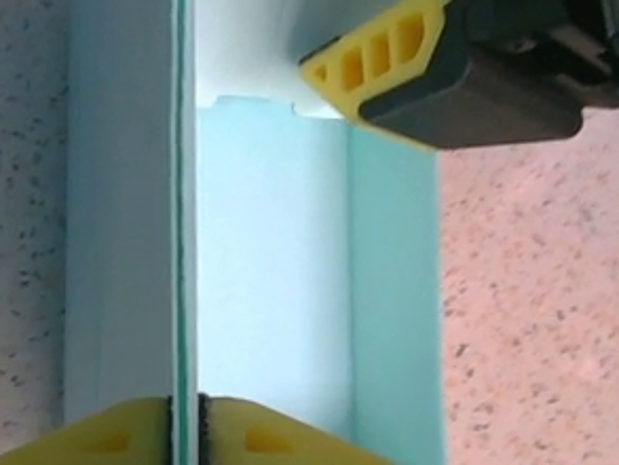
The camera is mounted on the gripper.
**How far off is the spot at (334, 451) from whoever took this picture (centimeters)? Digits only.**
8.0

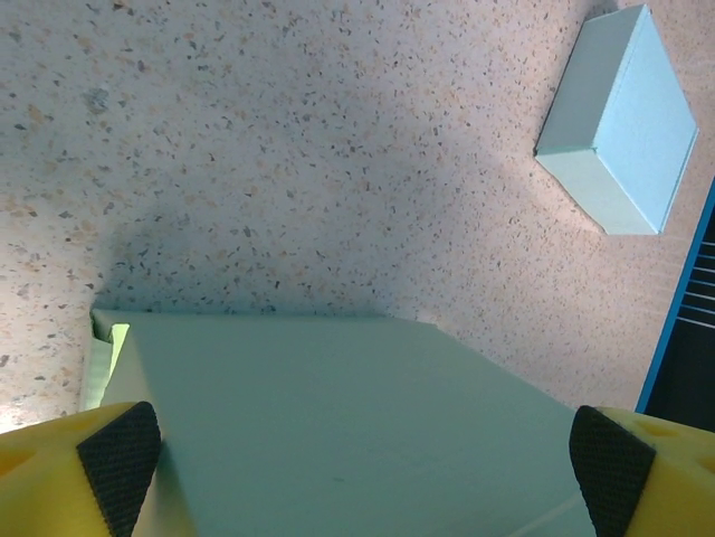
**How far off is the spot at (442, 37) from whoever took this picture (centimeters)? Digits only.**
23.5

